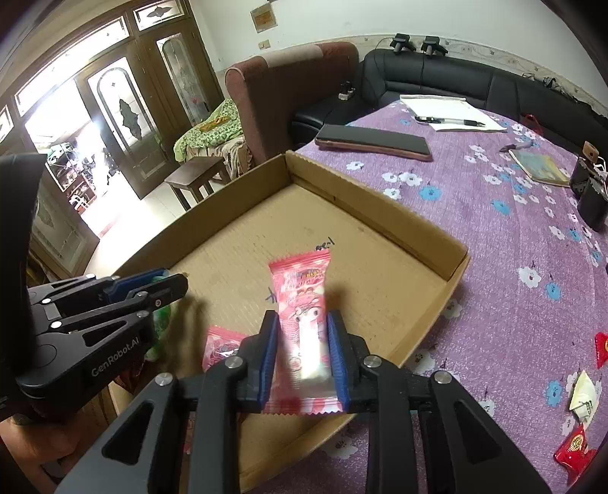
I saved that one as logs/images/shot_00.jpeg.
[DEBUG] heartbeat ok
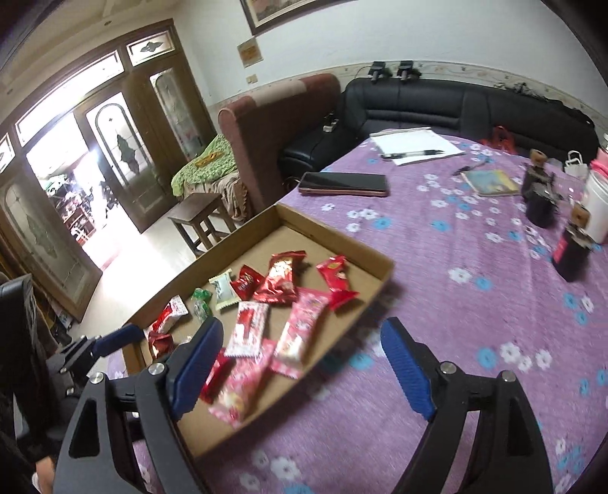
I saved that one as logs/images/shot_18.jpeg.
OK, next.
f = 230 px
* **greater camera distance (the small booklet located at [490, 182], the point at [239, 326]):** the small booklet located at [490, 182]
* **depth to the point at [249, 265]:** 13 inches
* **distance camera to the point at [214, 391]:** 8 inches
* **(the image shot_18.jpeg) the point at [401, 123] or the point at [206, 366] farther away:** the point at [401, 123]
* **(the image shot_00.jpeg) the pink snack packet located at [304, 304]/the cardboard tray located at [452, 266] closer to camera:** the pink snack packet
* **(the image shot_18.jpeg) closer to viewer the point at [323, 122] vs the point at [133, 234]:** the point at [323, 122]
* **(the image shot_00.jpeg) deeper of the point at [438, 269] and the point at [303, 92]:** the point at [303, 92]
